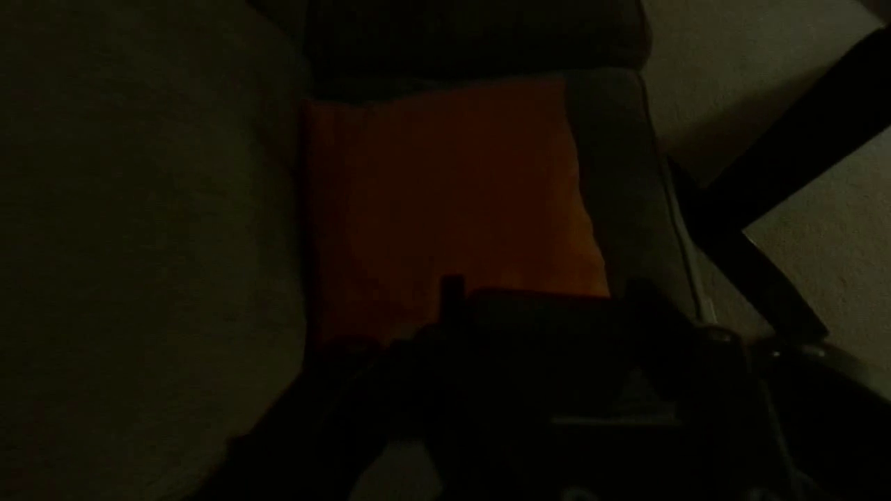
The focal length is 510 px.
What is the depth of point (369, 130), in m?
0.670
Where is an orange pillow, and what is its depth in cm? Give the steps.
Position in the image: (446, 195)
Edge pixels: (306, 228), (581, 195)
Span in the image = √((581 - 306)² + (228 - 195)²) = 277 px
True span ≈ 35.4 cm
Distance = focal length · true span / span in the image = 510 · 35.4 / 277 = 65.2 cm
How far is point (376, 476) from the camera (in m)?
0.510
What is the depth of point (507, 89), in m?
0.706
